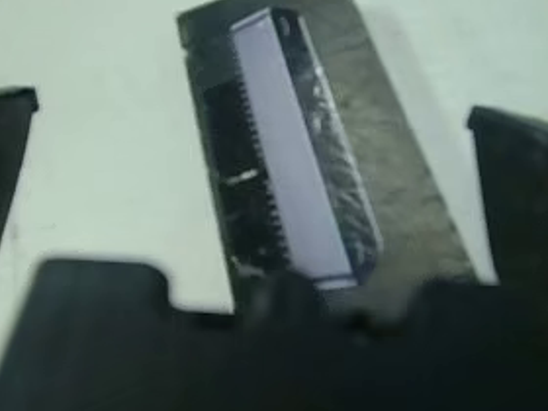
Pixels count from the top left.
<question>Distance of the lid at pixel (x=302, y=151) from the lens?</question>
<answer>14.6 centimeters</answer>
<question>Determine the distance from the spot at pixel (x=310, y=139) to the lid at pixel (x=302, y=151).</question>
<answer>0.4 centimeters</answer>
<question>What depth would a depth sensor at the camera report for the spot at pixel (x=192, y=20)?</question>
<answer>17.5 centimeters</answer>
